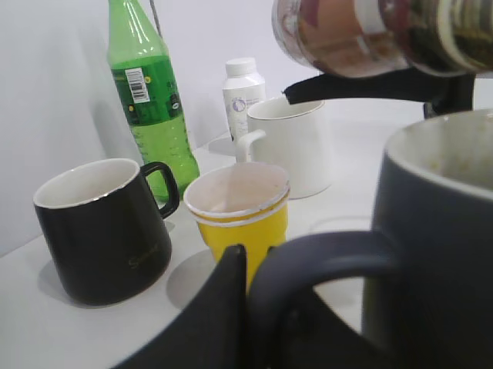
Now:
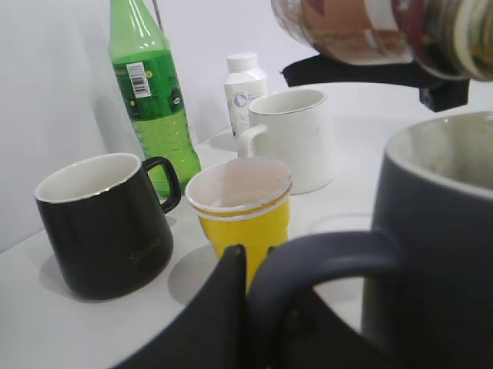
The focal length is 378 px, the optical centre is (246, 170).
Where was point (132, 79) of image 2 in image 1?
[130, 85]
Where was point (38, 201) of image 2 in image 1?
[36, 207]
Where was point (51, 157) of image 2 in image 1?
[49, 162]
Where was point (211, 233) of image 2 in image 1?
[209, 238]
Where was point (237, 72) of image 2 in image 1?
[236, 77]
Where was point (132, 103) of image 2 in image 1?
[131, 108]
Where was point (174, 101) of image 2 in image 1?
[173, 107]
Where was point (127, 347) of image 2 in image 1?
[125, 353]
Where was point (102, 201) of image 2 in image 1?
[101, 206]
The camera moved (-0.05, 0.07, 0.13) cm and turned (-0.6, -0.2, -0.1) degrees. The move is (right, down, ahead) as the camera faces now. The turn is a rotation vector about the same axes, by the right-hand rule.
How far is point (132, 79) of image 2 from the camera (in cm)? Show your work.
Match in image 1: (130, 85)
Lens distortion: small
Corrected for the turn = (130, 85) rotated by (0.6, 0.2, 0.1) degrees = (131, 81)
Parallax in y = 81 - 79 = 2 px, too small to triangulate
Estimated depth ≈ 37.7 cm
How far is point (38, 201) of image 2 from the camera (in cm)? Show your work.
Match in image 1: (36, 207)
Lens distortion: small
Corrected for the turn = (36, 207) rotated by (0.6, 0.2, 0.1) degrees = (38, 203)
Parallax in y = 203 - 201 = 2 px, too small to triangulate
Estimated depth ≈ 28.0 cm
